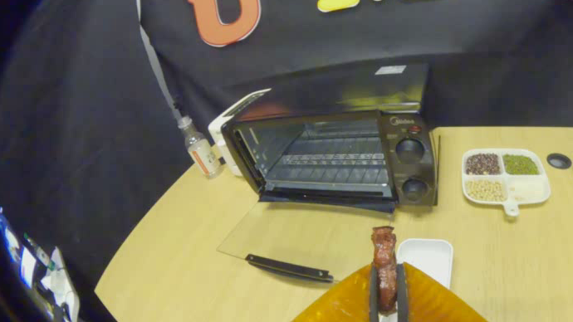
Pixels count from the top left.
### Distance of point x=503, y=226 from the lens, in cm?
27.2 centimetres

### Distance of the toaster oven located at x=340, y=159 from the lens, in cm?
50.3 centimetres

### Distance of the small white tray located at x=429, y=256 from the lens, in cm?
27.6 centimetres

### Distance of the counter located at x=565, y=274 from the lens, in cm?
15.9 centimetres

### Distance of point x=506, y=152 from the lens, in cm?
37.1 centimetres

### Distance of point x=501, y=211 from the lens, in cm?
29.6 centimetres

